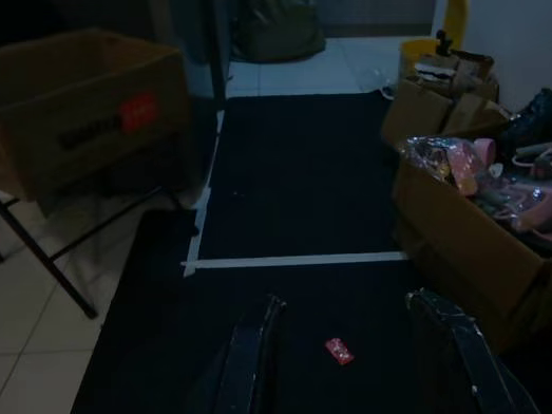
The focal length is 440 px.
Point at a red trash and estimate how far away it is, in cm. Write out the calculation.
Location: (339, 351)
Edges: (331, 340), (347, 361)
Size in pixels = √((347 − 331)² + (361 − 340)²) = 26 px
True size ≈ 6.4 cm
Distance from the camera = focal length × true size / size in pixels = 440 × 6.4 / 26 = 108.3 cm
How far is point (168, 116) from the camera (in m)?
1.033
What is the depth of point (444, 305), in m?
0.093
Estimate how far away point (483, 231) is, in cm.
92.6
